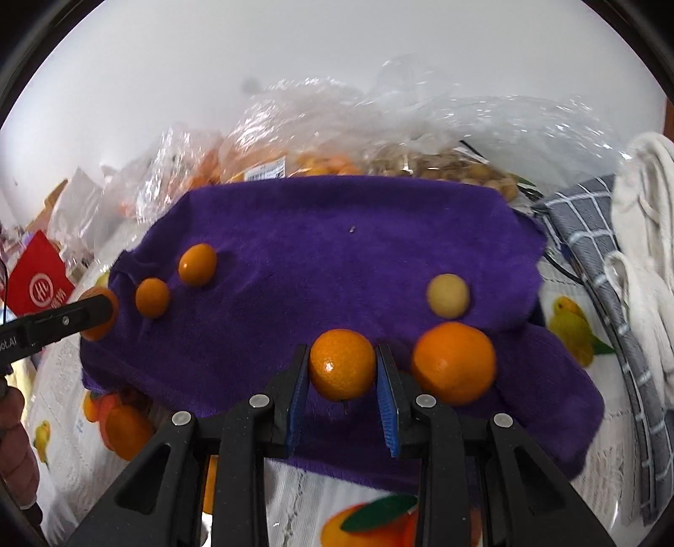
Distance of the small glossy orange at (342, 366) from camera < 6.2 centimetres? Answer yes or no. No.
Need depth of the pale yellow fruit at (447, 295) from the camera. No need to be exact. Approx. 14 centimetres.
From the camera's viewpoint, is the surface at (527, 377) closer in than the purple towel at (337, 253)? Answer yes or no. Yes.
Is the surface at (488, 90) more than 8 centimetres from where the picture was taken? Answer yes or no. Yes.
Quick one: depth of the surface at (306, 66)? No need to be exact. Approx. 23 centimetres.
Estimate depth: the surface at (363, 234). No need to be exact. Approx. 21 centimetres.
